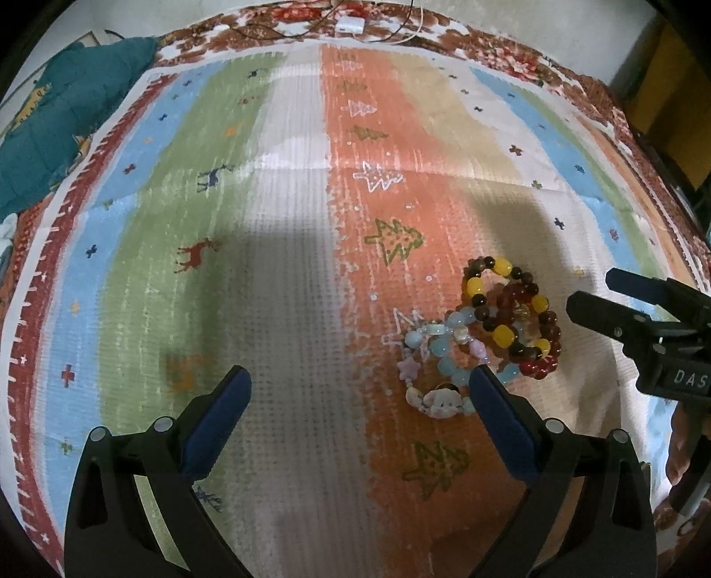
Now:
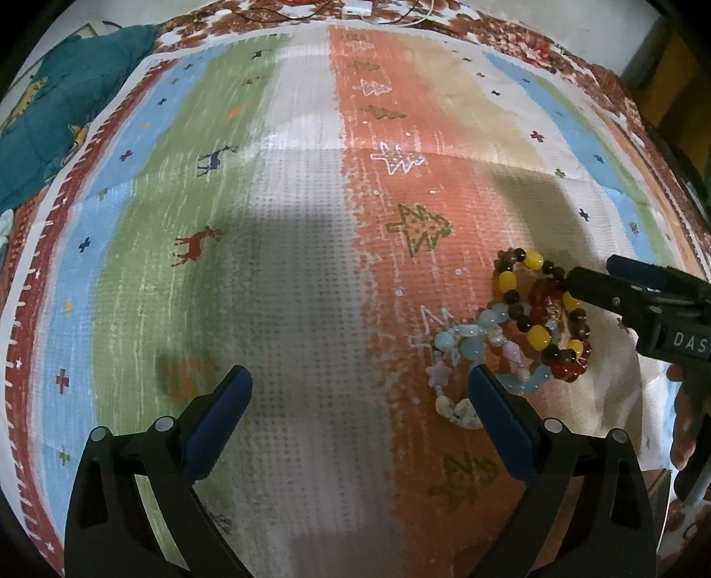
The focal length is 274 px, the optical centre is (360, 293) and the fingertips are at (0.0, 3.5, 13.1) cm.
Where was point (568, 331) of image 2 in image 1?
[538, 332]
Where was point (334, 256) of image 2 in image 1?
[318, 266]
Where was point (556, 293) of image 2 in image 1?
[525, 297]
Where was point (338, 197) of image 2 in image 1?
[322, 213]
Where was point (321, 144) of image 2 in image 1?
[308, 164]
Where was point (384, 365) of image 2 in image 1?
[360, 360]
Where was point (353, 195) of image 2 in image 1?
[335, 211]
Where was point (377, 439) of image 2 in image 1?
[353, 424]
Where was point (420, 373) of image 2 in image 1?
[392, 368]
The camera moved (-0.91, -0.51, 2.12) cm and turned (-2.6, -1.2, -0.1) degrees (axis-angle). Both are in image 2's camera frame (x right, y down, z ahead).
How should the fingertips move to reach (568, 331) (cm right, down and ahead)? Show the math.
Match in image 1: (538, 332)
Lens distortion: too large to triangulate
Estimated depth ≈ 15.1 cm
Right of the camera ≈ 14.7 cm
Down from the camera ≈ 2.7 cm
From the fingertips = (right, down, depth) - fingertips = (14.7, 2.7, 15.1) - (0.0, 3.5, 13.1) = (14.7, -0.8, 2.0) cm
Between the fingers? no
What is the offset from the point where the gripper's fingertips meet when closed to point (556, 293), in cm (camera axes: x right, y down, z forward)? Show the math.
Match in image 1: (525, 297)
Lens distortion: too large to triangulate
Estimated depth ≈ 15.1 cm
Right of the camera ≈ 13.3 cm
Down from the camera ≈ 0.0 cm
From the fingertips = (right, down, depth) - fingertips = (13.3, 0.0, 15.1) - (0.0, 3.5, 13.1) = (13.3, -3.5, 2.0) cm
Between the fingers? no
